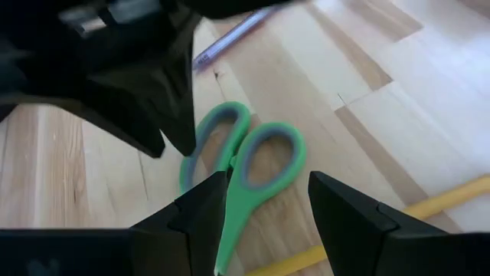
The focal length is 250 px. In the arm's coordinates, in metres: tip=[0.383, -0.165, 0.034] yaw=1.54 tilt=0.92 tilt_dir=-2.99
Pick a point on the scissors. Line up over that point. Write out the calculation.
Scissors: at (247, 195)
Spot straight below the gripper: (280, 206)
Error right in the image ~ -0.017 m
Error up in the image ~ 0.006 m
Image right, in the arm's axes = (cos(yaw), sin(yaw)) = (cos(1.54), sin(1.54)) = (0.031, 1.000)
Image up, in the arm's axes = (-sin(yaw), cos(yaw)) = (-1.000, 0.031)
Move = error right * image right + error up * image up = -0.017 * (0.031, 1.000) + 0.006 * (-1.000, 0.031) = (-0.007, -0.017) m
Goal = tip + move = (0.383, -0.165) + (-0.007, -0.017) = (0.376, -0.182) m
Length of the move = sqrt((-0.007)**2 + (-0.017)**2) = 0.018 m
Lined up to begin with (within 0.02 m)? 0.018 < 0.02, so yes
